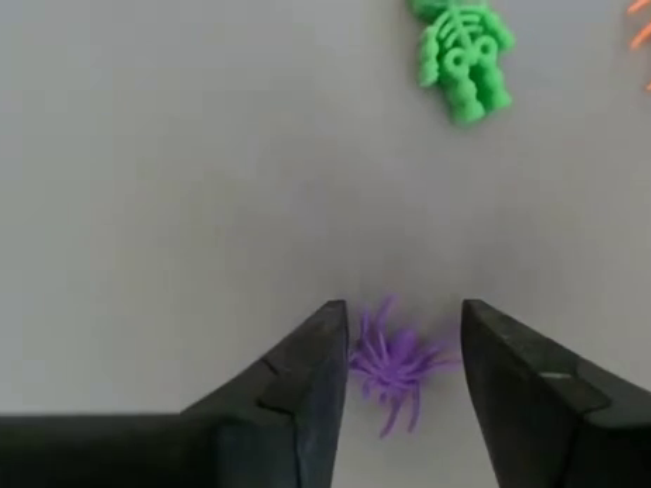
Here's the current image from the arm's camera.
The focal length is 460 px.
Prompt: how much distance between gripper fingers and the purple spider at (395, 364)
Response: 11 mm

